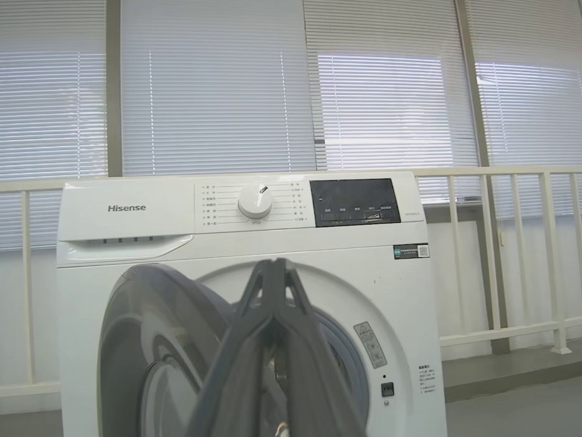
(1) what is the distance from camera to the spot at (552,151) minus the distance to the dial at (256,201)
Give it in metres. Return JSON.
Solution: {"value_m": 1.14}
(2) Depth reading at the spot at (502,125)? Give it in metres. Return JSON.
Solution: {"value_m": 1.59}
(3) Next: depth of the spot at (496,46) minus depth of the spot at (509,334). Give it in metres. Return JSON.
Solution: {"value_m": 0.22}
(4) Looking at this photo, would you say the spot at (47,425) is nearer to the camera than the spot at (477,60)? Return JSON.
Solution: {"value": true}
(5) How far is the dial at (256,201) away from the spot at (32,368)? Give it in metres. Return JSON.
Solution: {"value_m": 1.20}
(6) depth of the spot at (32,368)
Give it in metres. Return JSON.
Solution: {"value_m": 1.07}
